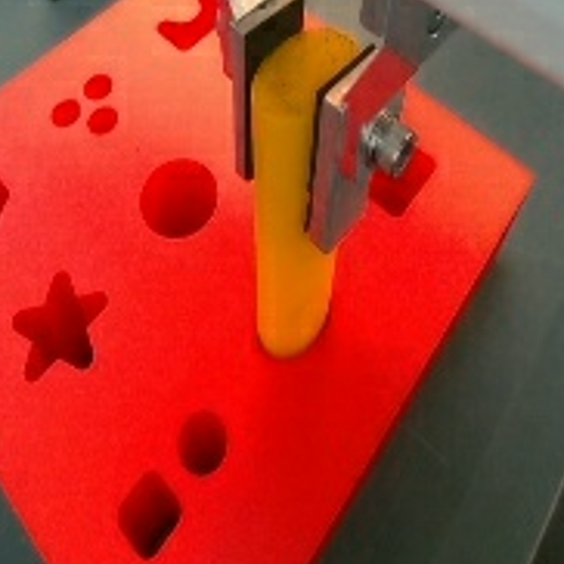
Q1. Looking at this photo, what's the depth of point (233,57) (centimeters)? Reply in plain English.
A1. From the viewpoint of this photo, point (233,57) is 13.0 centimeters away.

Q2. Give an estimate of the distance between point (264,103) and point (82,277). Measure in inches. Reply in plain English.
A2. The vector from point (264,103) to point (82,277) has a length of 4.5 inches.

